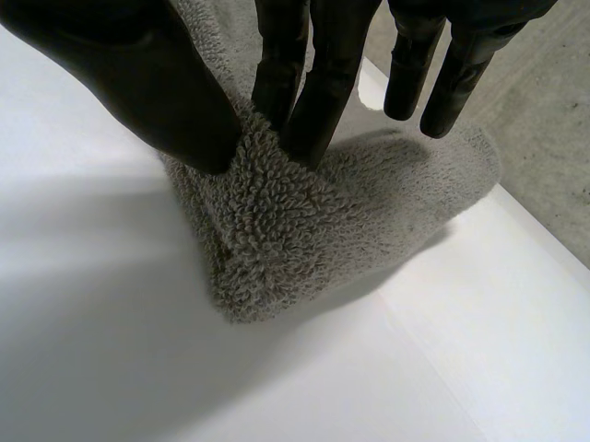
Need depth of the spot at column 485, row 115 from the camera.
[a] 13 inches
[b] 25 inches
b
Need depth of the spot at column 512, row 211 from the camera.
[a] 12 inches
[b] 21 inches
b
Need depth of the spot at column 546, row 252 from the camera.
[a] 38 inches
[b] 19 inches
b
